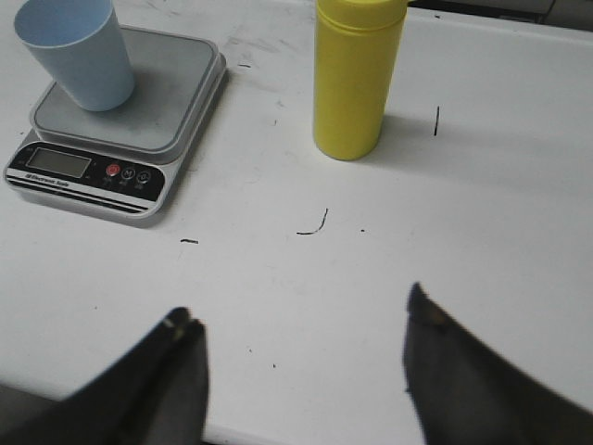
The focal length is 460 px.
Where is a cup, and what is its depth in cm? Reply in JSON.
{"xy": [79, 56], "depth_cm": 34.6}
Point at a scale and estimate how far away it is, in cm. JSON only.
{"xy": [121, 130], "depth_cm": 40.4}
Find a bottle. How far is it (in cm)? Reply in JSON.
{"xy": [352, 78], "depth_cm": 33.8}
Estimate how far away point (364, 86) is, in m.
0.346
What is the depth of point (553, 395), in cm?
7.1
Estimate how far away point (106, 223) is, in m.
0.400
